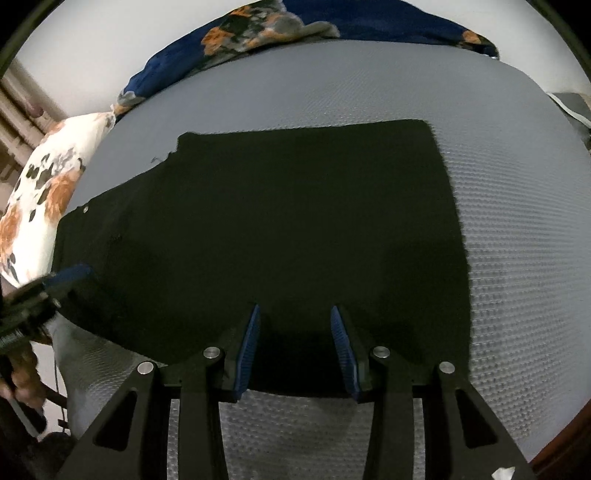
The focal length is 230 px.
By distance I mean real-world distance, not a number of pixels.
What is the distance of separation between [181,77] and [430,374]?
0.667 meters

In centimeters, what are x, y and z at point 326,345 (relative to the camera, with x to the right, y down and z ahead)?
(1.9, 5.6, 12.6)

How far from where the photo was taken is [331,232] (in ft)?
0.494

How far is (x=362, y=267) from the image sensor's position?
0.450 feet

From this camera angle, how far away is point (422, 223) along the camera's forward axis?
0.136 metres

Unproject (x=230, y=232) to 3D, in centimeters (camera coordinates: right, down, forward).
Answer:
(-4.9, -1.4, 17.2)

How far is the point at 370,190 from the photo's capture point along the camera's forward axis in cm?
15.5

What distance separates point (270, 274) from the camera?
151 mm

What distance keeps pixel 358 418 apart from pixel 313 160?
19.1cm

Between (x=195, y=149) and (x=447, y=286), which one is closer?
(x=447, y=286)

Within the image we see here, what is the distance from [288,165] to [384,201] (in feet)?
0.277

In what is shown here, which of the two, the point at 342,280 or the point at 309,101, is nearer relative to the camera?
the point at 342,280

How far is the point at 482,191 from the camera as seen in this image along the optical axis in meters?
0.134

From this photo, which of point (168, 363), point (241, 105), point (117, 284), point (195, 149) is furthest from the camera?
point (241, 105)

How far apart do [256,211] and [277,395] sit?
132 mm

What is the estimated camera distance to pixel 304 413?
0.376ft

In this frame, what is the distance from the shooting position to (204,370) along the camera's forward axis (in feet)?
0.226

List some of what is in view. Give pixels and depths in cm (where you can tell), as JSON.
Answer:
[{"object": "grey textured mattress", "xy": [517, 258]}, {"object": "black pants", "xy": [280, 229], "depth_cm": 16.2}]
